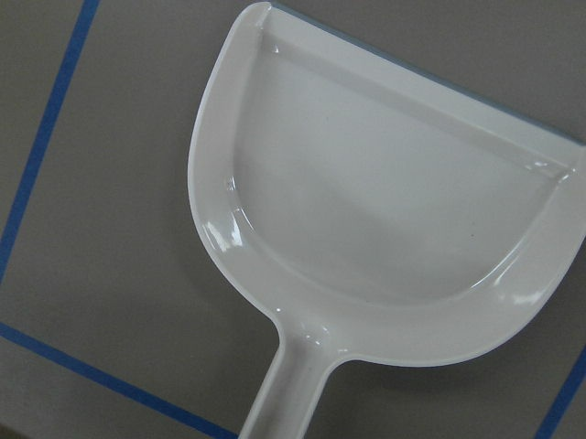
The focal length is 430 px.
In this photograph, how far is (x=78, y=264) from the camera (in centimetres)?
30.1

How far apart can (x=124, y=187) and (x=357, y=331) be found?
184 millimetres

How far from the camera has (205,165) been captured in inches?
10.56

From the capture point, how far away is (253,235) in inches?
11.21

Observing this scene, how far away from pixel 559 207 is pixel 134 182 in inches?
10.99

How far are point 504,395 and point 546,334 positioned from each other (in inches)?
1.97

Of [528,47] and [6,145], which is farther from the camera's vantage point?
[6,145]

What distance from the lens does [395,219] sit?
0.916ft

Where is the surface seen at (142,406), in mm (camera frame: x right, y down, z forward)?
(-110, 134, 309)

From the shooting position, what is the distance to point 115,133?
288mm

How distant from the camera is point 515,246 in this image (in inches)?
10.82

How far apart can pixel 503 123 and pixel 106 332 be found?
0.303 m

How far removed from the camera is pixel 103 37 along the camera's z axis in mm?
281

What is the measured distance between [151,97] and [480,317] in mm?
261

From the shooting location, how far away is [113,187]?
29.3 centimetres

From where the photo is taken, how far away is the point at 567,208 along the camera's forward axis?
269 mm

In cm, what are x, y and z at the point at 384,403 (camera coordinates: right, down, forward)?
(6.3, 12.6, 29.4)

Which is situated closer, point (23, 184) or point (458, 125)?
point (458, 125)

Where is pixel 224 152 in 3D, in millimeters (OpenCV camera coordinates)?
(-45, -45, 276)

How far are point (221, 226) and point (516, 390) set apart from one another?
22.6cm
